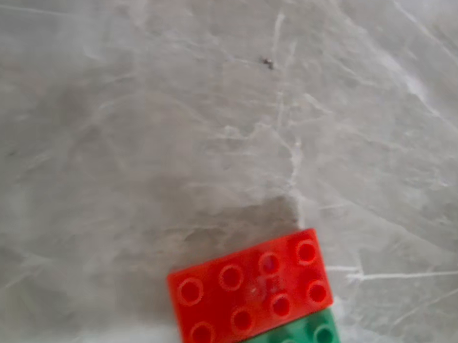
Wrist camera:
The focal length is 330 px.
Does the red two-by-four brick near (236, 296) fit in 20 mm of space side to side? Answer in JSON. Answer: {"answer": false}
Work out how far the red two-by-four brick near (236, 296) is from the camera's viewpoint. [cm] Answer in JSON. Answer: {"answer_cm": 13.3}
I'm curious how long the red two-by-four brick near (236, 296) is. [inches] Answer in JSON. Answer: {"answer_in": 2.5}
